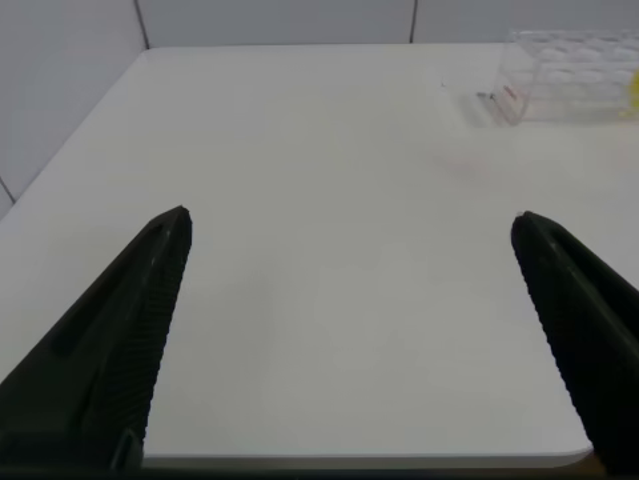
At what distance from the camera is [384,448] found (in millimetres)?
217

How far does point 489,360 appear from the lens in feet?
0.833

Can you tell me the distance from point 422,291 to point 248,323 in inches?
4.64

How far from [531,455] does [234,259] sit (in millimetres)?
215

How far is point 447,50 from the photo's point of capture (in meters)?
0.612

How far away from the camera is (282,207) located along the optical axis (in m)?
0.356

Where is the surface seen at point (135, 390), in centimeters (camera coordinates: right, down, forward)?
(-3.5, 2.8, 8.0)

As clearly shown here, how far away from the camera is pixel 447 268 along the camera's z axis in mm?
306

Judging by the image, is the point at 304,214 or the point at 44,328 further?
the point at 304,214

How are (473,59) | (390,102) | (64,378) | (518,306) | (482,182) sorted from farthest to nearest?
(473,59) → (390,102) → (482,182) → (518,306) → (64,378)

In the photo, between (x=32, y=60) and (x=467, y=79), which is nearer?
(x=32, y=60)

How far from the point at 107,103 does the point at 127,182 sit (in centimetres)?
17.2

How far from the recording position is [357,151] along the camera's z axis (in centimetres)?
41.7

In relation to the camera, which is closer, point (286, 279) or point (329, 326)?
point (329, 326)

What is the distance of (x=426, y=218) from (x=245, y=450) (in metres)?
0.218

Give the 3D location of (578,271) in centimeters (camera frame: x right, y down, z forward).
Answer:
(5.5, 0.7, 9.2)

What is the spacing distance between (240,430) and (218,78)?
45.0 centimetres

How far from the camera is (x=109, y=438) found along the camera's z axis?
0.071 metres

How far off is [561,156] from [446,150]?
107mm

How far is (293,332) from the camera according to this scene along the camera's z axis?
0.878 feet

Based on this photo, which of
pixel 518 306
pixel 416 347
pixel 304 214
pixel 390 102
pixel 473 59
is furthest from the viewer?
pixel 473 59

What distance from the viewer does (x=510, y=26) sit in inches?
25.03

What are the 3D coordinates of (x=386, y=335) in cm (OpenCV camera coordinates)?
(4.2, 5.9, 26.7)
